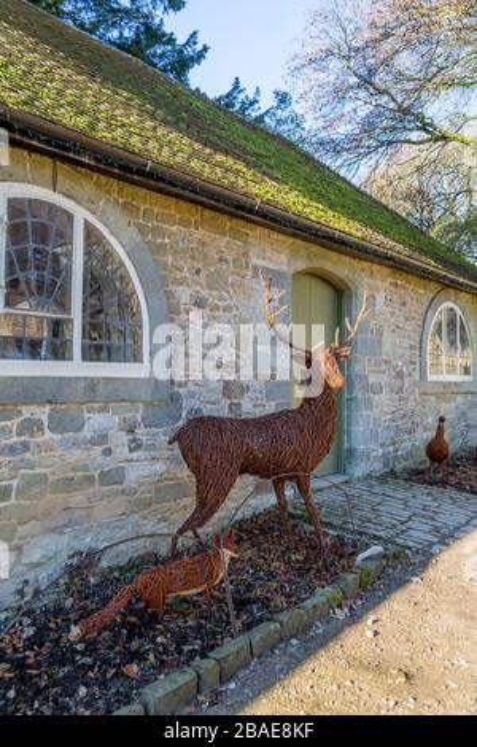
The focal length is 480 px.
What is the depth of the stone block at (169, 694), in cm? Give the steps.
Edges: (142, 704), (197, 678)
Physical span ≈ 32.2 cm
Span in pixels = √((197 - 142)² + (704 - 678)²) = 61 px
Distance = focal length × physical span / span in pixels = 480 × 32.2 / 61 = 253.4 cm
